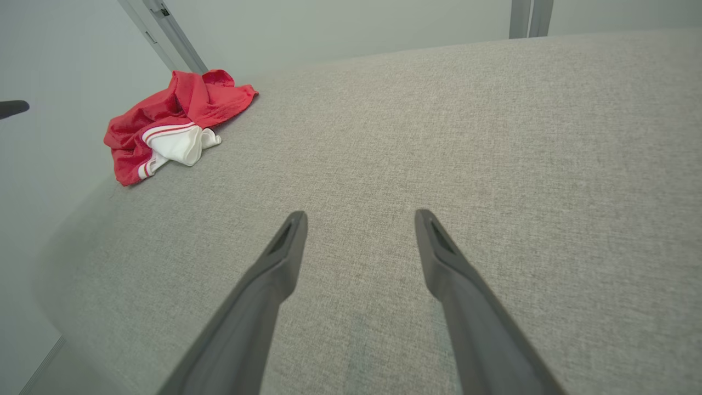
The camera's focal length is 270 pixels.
which one closer to camera, the point at (419, 336) or the point at (85, 267)? Answer in a sentence.
=> The point at (419, 336) is the nearer one.
How far from the camera would you say the point at (554, 120) is, in cm? Answer in a sentence.
=> Its depth is about 20.2 cm.
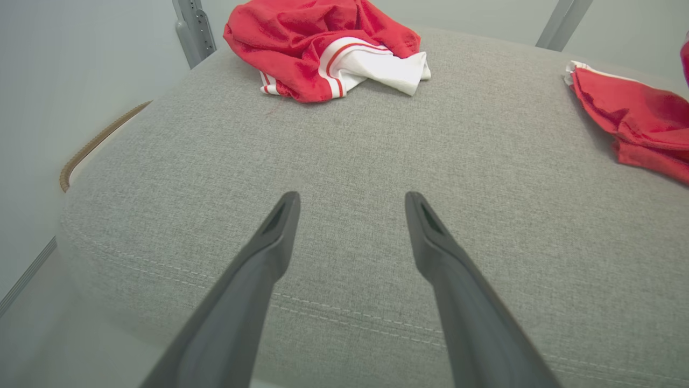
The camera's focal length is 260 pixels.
which one closer to camera, the point at (612, 56) or the point at (156, 200)? Answer in a sentence.
=> The point at (156, 200) is the nearer one.
How far from the camera would you say the point at (414, 165) is, in cm? Answer in a sentence.
=> Its depth is about 21.6 cm.
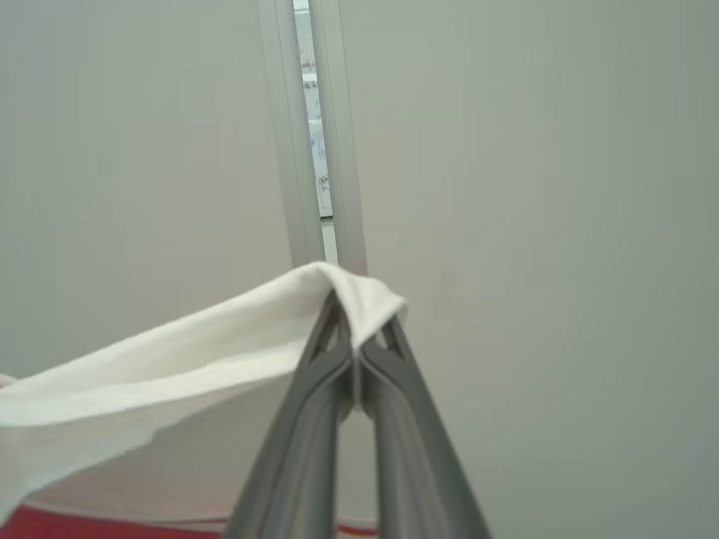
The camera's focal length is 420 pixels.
How far from the camera would you say the point at (670, 266) is, in cm? Answer in a sentence.
=> Its depth is about 45.1 cm.
